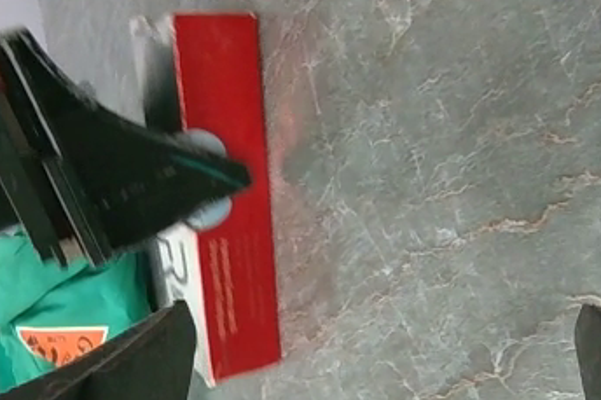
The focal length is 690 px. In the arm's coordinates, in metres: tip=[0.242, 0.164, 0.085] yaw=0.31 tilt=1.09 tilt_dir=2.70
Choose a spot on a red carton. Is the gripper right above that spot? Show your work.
Red carton: at (215, 261)
Where the gripper would land: (599, 266)
Gap right in the picture: about -0.203 m
Gap up in the picture: about -0.037 m
Picture right, in the arm's axes = (cos(yaw), sin(yaw)) = (cos(0.31), sin(0.31)) = (0.952, 0.305)
Picture up, in the arm's axes = (-sin(yaw), cos(yaw)) = (-0.305, 0.952)
Move = gap right * picture right + gap up * picture up = -0.203 * (0.952, 0.305) + (-0.037) * (-0.305, 0.952) = (-0.182, -0.097) m
Goal = tip + move = (0.242, 0.164) + (-0.182, -0.097) = (0.060, 0.067) m
Length of the move = sqrt((-0.182)^2 + (-0.097)^2) = 0.206 m
Lined up (within 0.02 m)? 0.206 >= 0.02, so no
